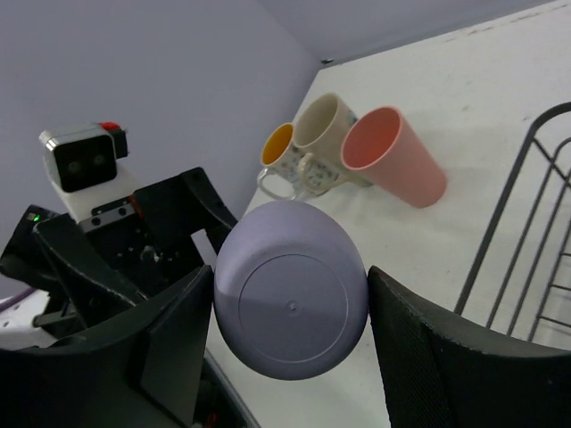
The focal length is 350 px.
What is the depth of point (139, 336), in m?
0.07
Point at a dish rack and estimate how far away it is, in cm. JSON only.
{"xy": [532, 281], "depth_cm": 33.3}
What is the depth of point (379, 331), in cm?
12.3
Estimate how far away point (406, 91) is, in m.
0.59
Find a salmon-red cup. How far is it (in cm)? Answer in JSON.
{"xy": [399, 165], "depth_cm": 39.0}
